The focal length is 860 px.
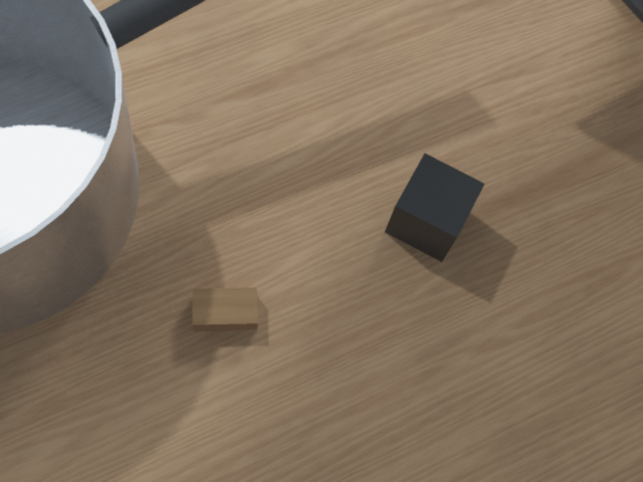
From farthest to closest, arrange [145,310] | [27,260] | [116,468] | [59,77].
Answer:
[59,77], [145,310], [116,468], [27,260]

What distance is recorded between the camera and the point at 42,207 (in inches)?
21.19

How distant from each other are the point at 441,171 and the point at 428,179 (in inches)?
0.41

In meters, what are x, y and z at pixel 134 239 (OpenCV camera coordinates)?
(-0.118, -0.001, 0.540)

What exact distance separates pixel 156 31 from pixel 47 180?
133 mm

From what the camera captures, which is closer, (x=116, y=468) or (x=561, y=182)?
(x=116, y=468)

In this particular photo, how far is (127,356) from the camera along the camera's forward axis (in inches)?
20.16

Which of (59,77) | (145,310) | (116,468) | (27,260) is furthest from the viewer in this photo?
(59,77)

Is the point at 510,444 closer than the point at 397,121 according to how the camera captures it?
Yes

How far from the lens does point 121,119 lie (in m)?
0.451

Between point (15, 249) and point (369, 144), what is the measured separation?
0.254 meters

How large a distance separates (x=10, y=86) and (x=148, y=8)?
6.03 inches

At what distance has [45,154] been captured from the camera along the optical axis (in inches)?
21.73

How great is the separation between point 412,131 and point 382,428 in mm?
204

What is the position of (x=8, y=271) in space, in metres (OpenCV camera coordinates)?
(-0.157, 0.015, 0.431)

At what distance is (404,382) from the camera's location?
0.521 meters

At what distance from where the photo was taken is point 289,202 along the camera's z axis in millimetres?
559

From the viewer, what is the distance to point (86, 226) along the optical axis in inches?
18.04

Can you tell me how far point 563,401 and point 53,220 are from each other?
317mm

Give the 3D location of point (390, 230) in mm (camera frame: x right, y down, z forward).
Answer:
(44, -7, 551)

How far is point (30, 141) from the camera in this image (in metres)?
0.554

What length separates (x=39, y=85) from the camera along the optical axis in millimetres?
570
